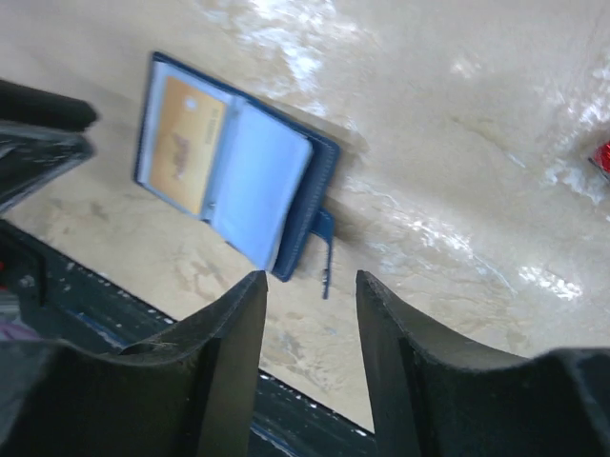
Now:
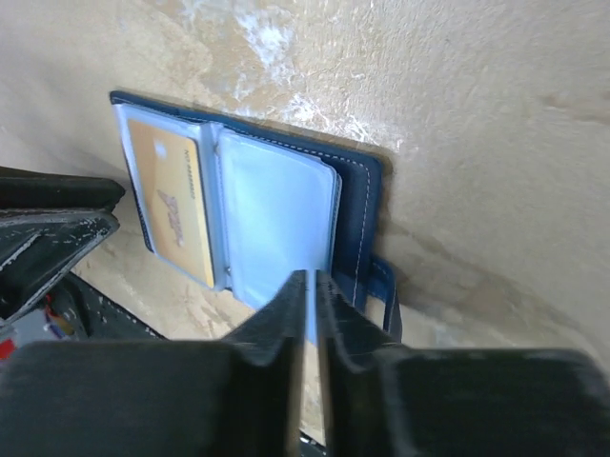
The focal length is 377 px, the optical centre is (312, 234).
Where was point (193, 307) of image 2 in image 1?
[183, 264]
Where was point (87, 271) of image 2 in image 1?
[62, 238]
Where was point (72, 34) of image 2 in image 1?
[135, 33]
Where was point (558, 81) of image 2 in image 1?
[459, 110]
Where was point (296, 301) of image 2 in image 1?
on the gripper
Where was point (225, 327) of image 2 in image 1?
[212, 279]
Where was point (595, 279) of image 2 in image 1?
[473, 218]
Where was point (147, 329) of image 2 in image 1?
[120, 292]
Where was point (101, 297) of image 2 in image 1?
[71, 263]
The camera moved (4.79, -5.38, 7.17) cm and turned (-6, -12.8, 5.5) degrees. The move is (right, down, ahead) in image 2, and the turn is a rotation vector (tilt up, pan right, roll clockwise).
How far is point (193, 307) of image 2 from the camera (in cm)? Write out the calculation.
In image 1: (183, 264)
Lens distortion: small
Without the rotation = (183, 264) rotated by (6, 12.8, -5.5) degrees = (273, 232)
Disparity in x = 273 − 193 = 80 px
Pixels from centre = 273 − 312 = -39 px
Depth = (focal length × move right − pixels from centre × move ahead) / disparity = (377 × 4.79 − (-39) × 7.17) / 80 = (1805.83 − (-279.63)) / 80 = 2085.46 / 80 = 26.1 cm
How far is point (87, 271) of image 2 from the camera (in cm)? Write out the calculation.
In image 1: (62, 238)
Lens distortion: small
Without the rotation = (62, 238) rotated by (6, 12.8, -5.5) degrees = (168, 218)
Disparity in x = 168 − 87 = 81 px
Pixels from centre = 168 − 312 = -144 px
Depth = (focal length × move right − pixels from centre × move ahead) / disparity = (377 × 4.79 − (-144) × 7.17) / 81 = (1805.83 − (-1032.48)) / 81 = 2838.31 / 81 = 35.0 cm
